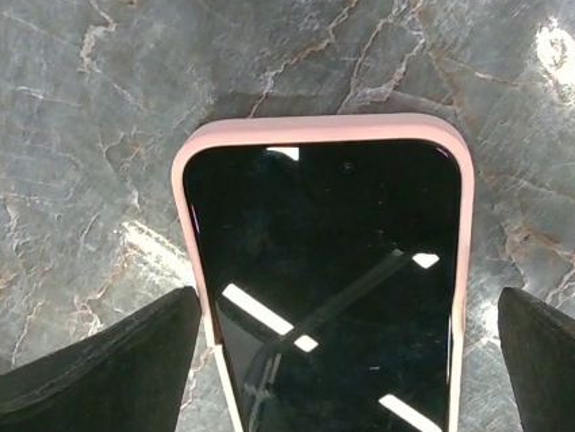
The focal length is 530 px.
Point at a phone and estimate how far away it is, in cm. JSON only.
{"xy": [328, 224], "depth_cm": 13.7}
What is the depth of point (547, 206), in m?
0.14
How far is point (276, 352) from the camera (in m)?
0.16
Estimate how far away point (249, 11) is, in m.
0.12
